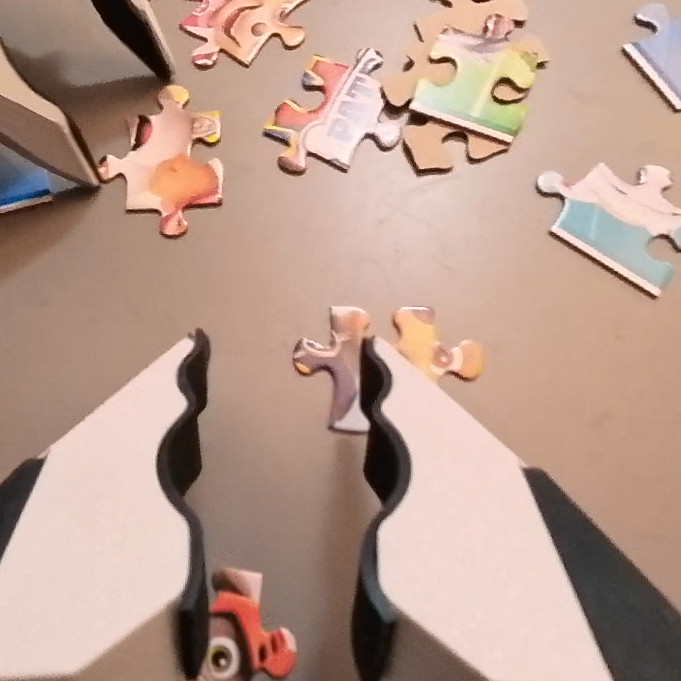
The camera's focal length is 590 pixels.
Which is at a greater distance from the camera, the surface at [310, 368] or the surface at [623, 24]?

The surface at [623, 24].

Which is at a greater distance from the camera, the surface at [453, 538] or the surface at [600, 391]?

The surface at [600, 391].

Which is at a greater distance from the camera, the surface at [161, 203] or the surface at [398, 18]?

The surface at [398, 18].

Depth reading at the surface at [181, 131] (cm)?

20.7 centimetres.

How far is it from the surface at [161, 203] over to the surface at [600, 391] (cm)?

15.0 centimetres.

